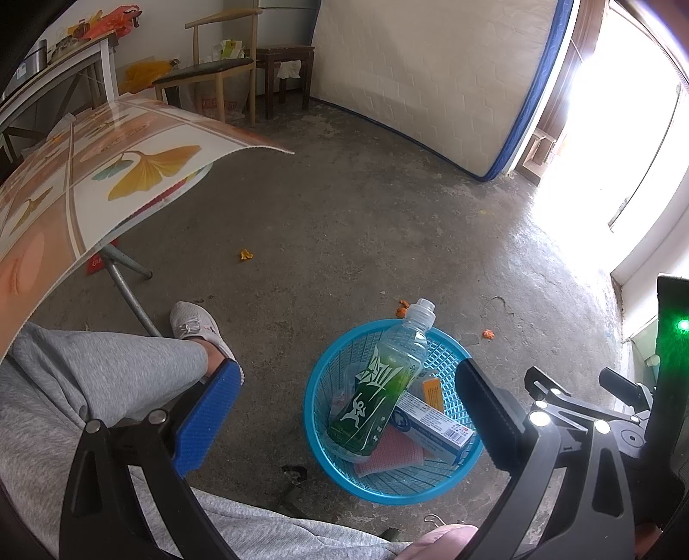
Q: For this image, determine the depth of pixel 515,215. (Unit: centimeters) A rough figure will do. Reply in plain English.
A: Maybe 102 centimeters.
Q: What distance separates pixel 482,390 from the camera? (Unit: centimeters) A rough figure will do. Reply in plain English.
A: 9 centimeters or so.
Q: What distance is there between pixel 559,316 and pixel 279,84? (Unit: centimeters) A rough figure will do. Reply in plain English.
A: It comes to 203 centimeters.
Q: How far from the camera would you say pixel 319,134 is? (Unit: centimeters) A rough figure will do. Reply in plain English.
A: The camera is 117 centimeters from pixel 319,134.
